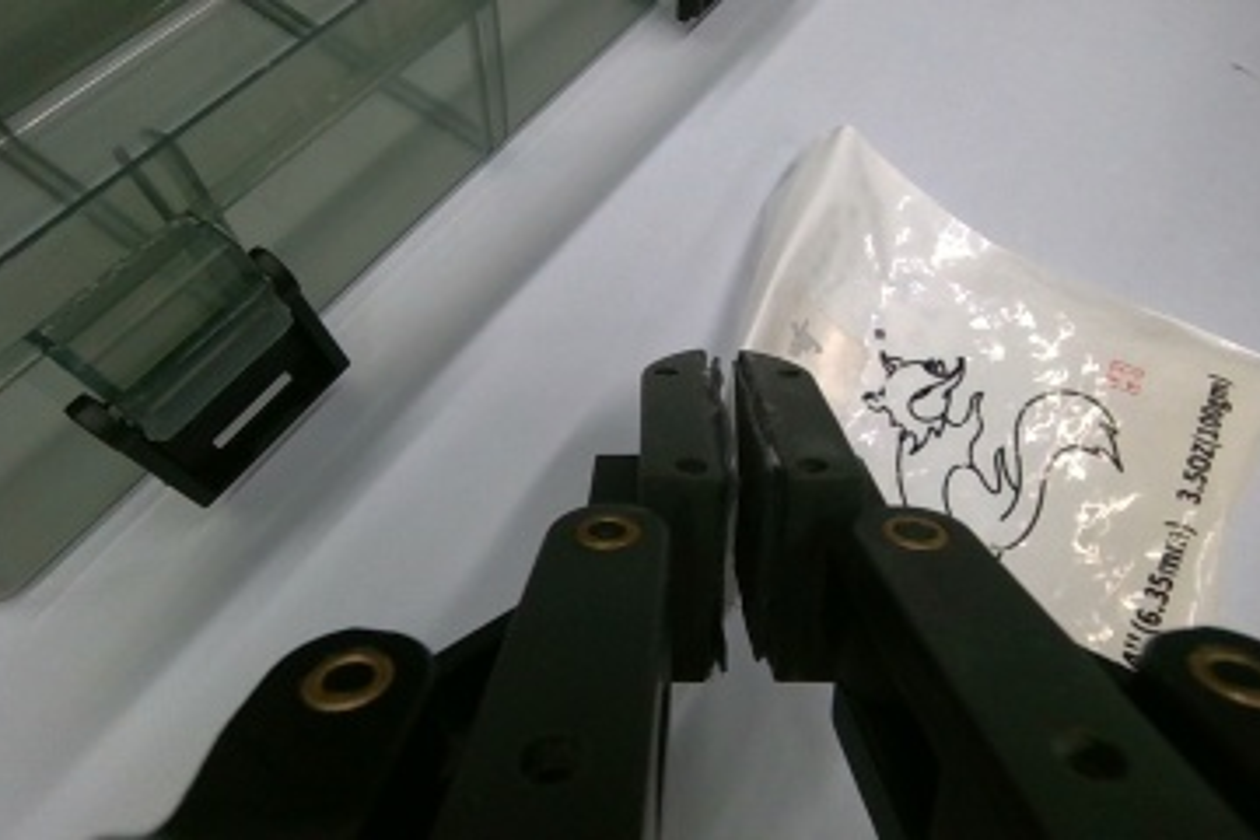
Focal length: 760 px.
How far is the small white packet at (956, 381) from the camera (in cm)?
12.1
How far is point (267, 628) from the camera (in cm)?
9.7
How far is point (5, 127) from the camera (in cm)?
12.0
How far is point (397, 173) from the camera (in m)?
0.109
